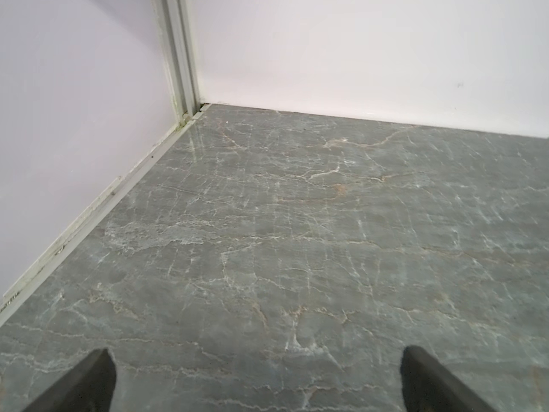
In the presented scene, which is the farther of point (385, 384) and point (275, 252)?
point (275, 252)

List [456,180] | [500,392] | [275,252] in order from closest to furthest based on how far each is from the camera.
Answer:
[500,392]
[275,252]
[456,180]

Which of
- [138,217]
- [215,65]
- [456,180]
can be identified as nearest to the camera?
[138,217]

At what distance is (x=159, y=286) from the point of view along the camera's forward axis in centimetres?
22.4

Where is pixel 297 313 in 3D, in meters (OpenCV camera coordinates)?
(0.015, 0.073, 0.212)

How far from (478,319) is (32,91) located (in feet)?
1.329

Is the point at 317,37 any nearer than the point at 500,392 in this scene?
No

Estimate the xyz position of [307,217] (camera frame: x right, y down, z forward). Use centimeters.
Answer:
(3.0, 1.0, 28.2)

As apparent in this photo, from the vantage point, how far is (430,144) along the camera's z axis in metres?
0.374

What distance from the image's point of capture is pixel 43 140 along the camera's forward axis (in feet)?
0.865

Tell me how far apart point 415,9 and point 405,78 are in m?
0.074

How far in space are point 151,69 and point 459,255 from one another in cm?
41.8

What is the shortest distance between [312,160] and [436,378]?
0.283m

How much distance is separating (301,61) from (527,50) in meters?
0.260

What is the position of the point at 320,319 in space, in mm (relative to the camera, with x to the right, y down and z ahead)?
(31, 75, 209)

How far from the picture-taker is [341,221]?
27.9 cm

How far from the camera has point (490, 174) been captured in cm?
33.3

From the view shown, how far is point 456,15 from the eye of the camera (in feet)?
1.156

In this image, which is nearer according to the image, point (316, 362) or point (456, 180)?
point (316, 362)

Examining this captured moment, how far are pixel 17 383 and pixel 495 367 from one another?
29.9cm

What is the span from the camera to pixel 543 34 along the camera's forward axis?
346 millimetres

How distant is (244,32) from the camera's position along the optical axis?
1.349ft

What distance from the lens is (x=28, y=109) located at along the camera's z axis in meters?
0.245
